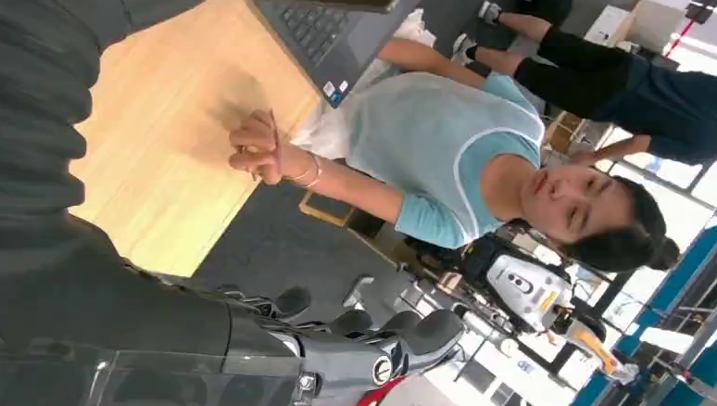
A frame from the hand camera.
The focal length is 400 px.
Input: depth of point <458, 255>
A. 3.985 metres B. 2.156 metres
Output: B. 2.156 metres
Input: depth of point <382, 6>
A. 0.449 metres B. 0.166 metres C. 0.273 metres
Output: C. 0.273 metres
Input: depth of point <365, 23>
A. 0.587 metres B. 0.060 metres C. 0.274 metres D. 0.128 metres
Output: A. 0.587 metres
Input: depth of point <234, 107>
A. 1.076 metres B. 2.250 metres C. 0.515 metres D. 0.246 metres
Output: C. 0.515 metres
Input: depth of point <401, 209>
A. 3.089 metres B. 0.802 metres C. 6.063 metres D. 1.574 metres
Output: B. 0.802 metres
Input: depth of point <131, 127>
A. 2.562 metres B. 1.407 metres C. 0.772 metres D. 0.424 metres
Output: D. 0.424 metres
